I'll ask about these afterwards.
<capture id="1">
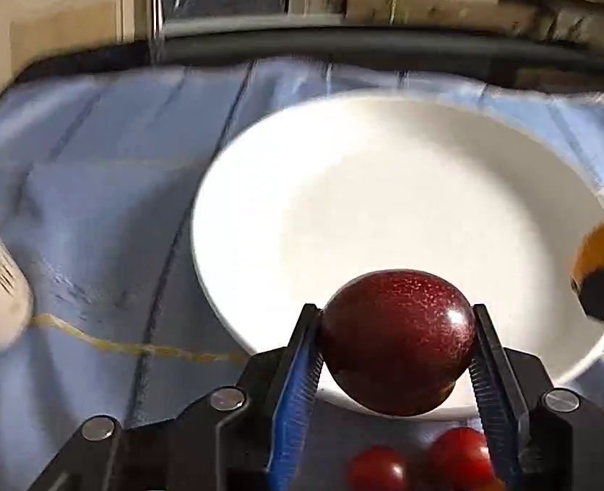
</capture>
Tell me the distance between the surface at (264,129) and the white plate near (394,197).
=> The surface at (264,129) and the white plate near (394,197) are 10.3 cm apart.
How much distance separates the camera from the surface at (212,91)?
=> Seen from the camera, the surface at (212,91) lies at a depth of 42.4 cm.
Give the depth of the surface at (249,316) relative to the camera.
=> The z-distance from the camera to the surface at (249,316) is 21.1 cm.
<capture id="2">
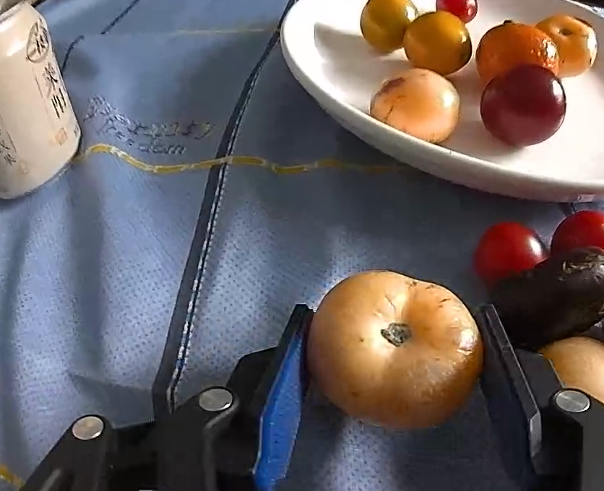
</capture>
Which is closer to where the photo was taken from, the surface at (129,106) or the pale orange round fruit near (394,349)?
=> Comparing the surface at (129,106) with the pale orange round fruit near (394,349), the nearer to the camera is the pale orange round fruit near (394,349).
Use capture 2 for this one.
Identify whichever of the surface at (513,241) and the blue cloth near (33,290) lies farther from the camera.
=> Ranking the surface at (513,241) and the blue cloth near (33,290) by depth, the farther comes out as the blue cloth near (33,290).
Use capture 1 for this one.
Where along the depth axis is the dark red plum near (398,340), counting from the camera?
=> The depth of the dark red plum near (398,340) is 10.0 cm.
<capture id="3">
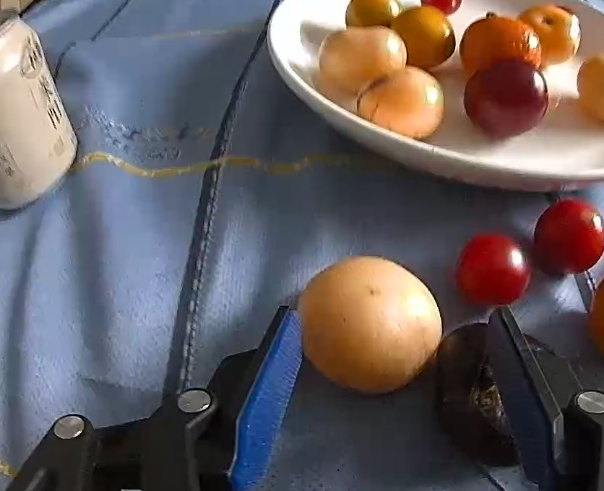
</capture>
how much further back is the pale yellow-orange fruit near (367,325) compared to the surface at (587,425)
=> Relative to the surface at (587,425), the pale yellow-orange fruit near (367,325) is further back by 6.2 cm.
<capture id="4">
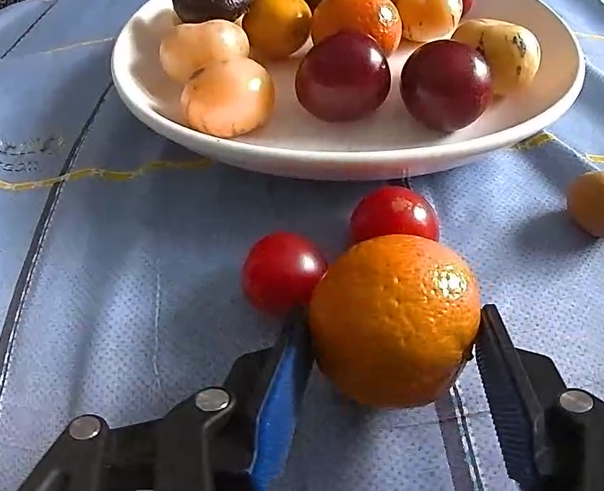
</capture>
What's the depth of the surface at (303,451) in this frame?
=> The depth of the surface at (303,451) is 12.1 cm.
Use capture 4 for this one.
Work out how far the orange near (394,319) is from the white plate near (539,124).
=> The actual distance between the orange near (394,319) and the white plate near (539,124) is close to 10.3 cm.
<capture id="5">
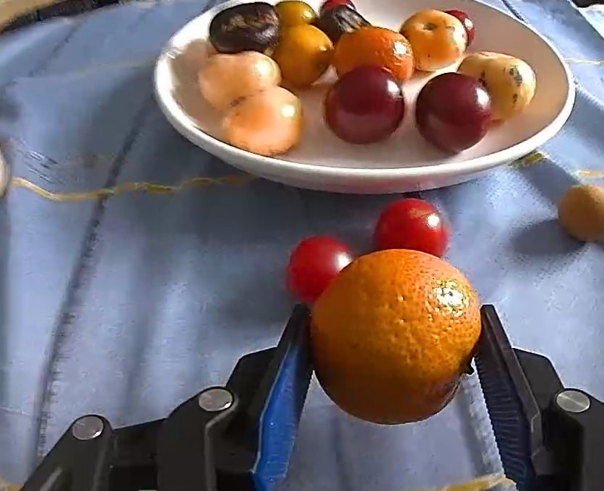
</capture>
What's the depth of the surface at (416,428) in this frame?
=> In this image, the depth of the surface at (416,428) is roughly 14.1 cm.
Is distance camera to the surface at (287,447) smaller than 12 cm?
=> Yes.
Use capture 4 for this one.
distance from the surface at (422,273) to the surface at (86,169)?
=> Going straight from the surface at (422,273) to the surface at (86,169) covers 17.3 cm.
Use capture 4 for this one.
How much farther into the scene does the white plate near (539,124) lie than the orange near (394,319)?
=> The extra depth of the white plate near (539,124) over the orange near (394,319) is 4.7 cm.
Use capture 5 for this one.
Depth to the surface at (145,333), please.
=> Judging by eye, the surface at (145,333) is 17.2 cm from the camera.
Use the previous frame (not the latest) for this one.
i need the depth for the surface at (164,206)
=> The surface at (164,206) sits 18.2 cm from the camera.
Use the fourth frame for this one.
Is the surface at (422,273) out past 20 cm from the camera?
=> No.
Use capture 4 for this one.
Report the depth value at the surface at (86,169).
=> The camera depth at the surface at (86,169) is 20.0 cm.
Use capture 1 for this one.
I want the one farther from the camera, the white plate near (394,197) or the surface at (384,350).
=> Of the white plate near (394,197) and the surface at (384,350), the one sitting further away is the white plate near (394,197).
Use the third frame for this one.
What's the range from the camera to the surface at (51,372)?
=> From where the picture was taken, the surface at (51,372) is about 15.1 cm away.
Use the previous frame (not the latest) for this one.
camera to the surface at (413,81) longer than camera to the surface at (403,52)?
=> No.
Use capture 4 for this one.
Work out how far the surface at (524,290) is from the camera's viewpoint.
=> The surface at (524,290) is at a depth of 14.5 cm.
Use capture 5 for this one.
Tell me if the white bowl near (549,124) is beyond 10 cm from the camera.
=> Yes.
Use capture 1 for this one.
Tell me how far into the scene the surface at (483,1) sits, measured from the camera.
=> The distance between the camera and the surface at (483,1) comes out to 112.2 cm.
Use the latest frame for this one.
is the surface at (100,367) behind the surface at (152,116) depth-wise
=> No.
